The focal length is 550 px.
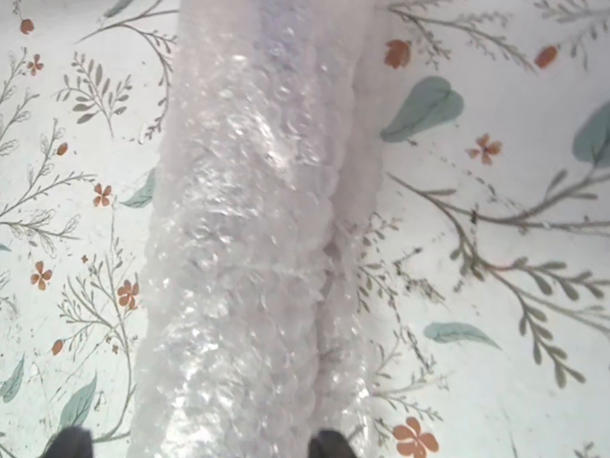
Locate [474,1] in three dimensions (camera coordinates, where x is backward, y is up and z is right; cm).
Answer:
(-22.6, 8.5, 6.5)

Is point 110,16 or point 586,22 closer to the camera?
point 586,22

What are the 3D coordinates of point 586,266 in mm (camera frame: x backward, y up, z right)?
(-212, -10, 92)

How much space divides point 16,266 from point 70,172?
0.06 m

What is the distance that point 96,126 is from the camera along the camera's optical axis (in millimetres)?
278

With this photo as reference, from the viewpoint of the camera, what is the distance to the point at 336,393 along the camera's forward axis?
227mm

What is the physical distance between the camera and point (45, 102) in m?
0.29

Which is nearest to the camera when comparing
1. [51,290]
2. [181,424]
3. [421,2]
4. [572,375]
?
[181,424]

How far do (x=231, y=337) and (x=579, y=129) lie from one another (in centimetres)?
14.0

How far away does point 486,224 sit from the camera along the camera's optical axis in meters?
0.22

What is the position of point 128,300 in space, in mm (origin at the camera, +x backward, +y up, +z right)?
(-264, -32, -87)

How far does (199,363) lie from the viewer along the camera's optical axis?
0.19m

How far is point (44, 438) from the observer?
274 millimetres

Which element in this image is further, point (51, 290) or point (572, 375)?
point (51, 290)

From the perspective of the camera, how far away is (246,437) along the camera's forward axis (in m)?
0.19

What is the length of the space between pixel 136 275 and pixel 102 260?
0.02 meters

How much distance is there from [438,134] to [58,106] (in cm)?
20.1

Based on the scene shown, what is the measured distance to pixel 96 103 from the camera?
0.917 feet

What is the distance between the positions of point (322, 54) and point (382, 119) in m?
0.05

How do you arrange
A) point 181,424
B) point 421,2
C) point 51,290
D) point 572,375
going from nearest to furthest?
point 181,424
point 572,375
point 421,2
point 51,290

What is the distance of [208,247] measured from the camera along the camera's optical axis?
190mm

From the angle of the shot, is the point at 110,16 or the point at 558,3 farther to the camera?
the point at 110,16

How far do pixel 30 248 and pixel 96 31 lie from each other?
0.12 m
